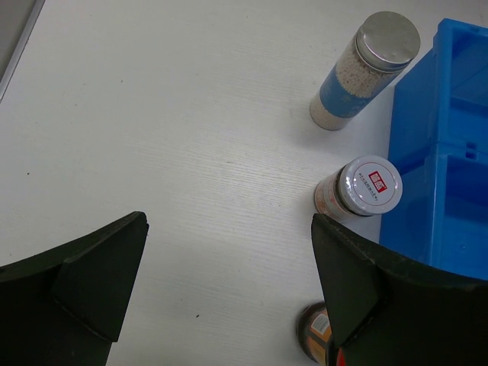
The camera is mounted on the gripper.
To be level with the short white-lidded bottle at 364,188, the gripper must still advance 10.4 cm.
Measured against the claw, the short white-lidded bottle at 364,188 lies right.
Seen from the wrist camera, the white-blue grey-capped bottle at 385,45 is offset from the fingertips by 13.7 cm to the right.
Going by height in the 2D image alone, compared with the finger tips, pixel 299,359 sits lower.
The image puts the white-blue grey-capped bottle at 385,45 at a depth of 26.9 cm.
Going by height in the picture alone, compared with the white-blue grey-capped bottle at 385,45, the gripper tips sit lower.
